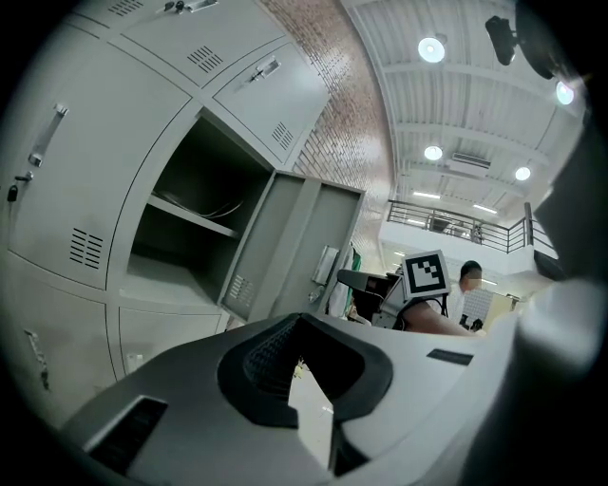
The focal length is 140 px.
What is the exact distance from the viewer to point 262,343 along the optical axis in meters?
0.064

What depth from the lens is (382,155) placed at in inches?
112.15

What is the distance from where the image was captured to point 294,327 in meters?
0.091

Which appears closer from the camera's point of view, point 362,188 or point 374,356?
point 374,356

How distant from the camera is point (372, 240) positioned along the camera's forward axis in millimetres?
3700

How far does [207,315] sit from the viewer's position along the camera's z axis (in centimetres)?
31.9

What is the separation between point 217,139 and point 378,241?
4983 millimetres

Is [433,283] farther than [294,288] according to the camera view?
No

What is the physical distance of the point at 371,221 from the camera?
3.123 meters

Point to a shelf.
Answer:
(194, 216)

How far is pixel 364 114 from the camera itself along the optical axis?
1696 mm

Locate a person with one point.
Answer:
[468,276]

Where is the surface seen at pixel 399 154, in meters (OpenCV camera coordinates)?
(3.459, -3.113, 4.079)

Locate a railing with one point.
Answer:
(455, 220)

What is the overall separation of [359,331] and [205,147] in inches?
21.58

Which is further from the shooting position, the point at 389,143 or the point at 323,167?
the point at 389,143

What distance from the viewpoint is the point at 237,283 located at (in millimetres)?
358

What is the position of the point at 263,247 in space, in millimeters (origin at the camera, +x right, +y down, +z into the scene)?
(-99, 16, 355)

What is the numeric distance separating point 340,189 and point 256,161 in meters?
0.240

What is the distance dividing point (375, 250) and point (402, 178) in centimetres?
324.0
